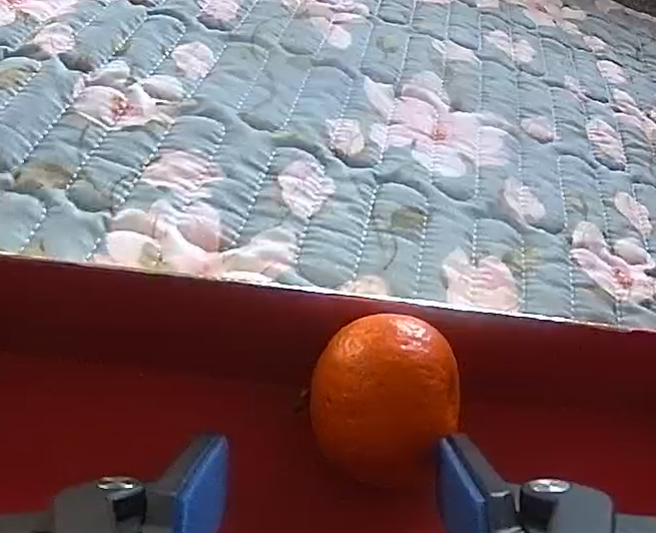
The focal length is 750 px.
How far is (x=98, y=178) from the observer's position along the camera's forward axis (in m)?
0.237

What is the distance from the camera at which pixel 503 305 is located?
0.246 m

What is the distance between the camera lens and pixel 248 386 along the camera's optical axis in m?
0.188

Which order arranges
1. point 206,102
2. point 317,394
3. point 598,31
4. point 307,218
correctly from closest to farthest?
point 317,394 < point 307,218 < point 206,102 < point 598,31

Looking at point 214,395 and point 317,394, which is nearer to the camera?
point 317,394

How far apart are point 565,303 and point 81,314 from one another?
0.541 ft

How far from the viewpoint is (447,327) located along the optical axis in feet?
0.625

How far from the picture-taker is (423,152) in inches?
11.72

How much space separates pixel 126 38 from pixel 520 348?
0.692ft

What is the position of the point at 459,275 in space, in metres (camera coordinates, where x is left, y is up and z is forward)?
(-0.044, -0.003, 0.251)

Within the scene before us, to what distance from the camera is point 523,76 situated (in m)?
0.374

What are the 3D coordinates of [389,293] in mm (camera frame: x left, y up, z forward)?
(-19, -8, 236)

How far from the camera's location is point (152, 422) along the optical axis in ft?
0.570

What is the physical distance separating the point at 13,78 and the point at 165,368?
0.145 meters

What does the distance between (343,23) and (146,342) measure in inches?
9.25

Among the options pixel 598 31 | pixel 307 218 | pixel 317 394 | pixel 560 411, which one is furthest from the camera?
pixel 598 31

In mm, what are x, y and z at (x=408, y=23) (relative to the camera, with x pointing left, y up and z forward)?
(-42, 129, 383)

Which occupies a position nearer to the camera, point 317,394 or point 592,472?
point 317,394

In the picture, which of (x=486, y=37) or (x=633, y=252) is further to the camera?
(x=486, y=37)

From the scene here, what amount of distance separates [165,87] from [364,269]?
111 millimetres

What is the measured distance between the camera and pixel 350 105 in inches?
12.15

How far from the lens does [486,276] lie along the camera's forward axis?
255 millimetres

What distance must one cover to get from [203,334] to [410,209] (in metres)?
0.111
